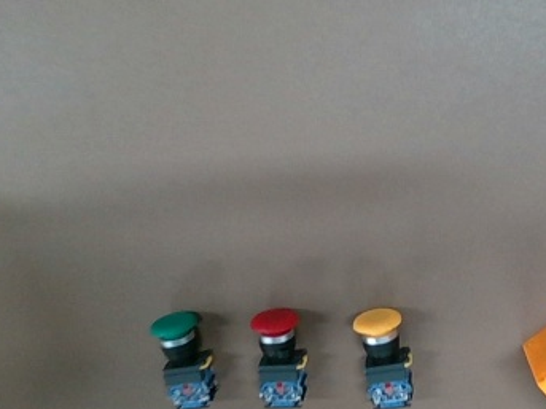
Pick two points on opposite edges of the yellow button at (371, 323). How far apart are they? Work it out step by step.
Real size ≈ 3.6 cm
Edge pixels: (354, 323), (400, 323)
Size in the image = 400 − 354 = 46 px
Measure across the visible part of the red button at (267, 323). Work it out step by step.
Real size ≈ 3.7 cm
Edge pixels: (250, 323), (296, 323)
Size in the image = 296 − 250 = 46 px
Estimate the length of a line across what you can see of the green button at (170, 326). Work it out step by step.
Real size ≈ 3.7 cm
Edge pixels: (152, 326), (196, 326)
Size in the image = 196 − 152 = 44 px
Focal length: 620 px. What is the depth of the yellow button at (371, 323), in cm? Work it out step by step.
Depth = focal length × real size ÷ size in the image = 620 × 3.6 ÷ 46 = 48.5 cm
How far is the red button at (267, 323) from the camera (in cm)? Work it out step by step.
Depth = focal length × real size ÷ size in the image = 620 × 3.7 ÷ 46 = 49.9 cm
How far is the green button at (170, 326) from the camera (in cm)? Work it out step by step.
Depth = focal length × real size ÷ size in the image = 620 × 3.7 ÷ 44 = 52.1 cm
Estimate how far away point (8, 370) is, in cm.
55.5
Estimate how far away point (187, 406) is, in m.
0.519
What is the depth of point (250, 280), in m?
0.509
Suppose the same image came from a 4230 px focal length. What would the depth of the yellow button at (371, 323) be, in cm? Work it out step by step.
Depth = focal length × real size ÷ size in the image = 4230 × 3.6 ÷ 46 = 331.0 cm
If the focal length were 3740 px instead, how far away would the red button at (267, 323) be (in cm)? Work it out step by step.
Depth = focal length × real size ÷ size in the image = 3740 × 3.7 ÷ 46 = 300.8 cm
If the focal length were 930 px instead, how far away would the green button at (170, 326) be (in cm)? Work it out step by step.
Depth = focal length × real size ÷ size in the image = 930 × 3.7 ÷ 44 = 78.2 cm
